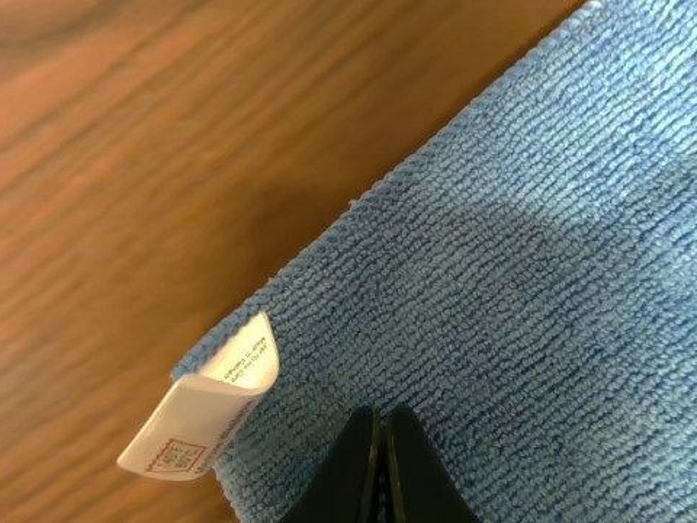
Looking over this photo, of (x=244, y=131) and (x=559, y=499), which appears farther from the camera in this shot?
(x=244, y=131)

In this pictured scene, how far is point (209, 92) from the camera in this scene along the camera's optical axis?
4.78 inches

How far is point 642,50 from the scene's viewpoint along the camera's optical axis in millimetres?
92

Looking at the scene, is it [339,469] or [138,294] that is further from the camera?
[138,294]

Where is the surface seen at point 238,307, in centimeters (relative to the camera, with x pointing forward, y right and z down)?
(10.9, -2.5, 1.0)

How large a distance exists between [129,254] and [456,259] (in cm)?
8.2

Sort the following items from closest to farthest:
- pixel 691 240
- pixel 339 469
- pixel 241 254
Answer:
pixel 339 469, pixel 691 240, pixel 241 254

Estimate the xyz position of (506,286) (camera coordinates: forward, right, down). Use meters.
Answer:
(0.099, 0.034, 0.005)

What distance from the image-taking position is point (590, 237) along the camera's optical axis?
0.096 m

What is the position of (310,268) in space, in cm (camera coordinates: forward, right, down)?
(10.5, -0.8, 0.1)

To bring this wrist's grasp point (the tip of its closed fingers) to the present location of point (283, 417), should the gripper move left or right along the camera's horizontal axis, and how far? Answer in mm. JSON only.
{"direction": "left", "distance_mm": 19}

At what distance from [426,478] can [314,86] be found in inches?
3.48

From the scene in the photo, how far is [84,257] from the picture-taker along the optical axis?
12.8 centimetres

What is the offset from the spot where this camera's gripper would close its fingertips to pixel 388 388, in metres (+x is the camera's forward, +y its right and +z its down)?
(0.005, 0.003, -0.007)

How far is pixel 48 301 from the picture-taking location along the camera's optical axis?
13.0 centimetres

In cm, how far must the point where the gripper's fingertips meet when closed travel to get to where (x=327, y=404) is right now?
1.2

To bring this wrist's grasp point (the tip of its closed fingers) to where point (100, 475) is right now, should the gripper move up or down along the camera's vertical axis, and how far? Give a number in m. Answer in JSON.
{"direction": "down", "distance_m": 0.018}

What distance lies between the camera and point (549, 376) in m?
0.096

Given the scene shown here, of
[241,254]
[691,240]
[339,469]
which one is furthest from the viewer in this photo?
[241,254]

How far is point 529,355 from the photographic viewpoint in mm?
97

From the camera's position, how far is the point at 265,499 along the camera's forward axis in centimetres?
10.3

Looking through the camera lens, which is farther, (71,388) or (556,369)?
(71,388)

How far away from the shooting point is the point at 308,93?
11.3 cm

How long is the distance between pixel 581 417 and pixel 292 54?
105mm

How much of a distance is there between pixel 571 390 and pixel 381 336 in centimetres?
4.1

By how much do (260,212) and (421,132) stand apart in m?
0.042

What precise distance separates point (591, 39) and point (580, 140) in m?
0.021
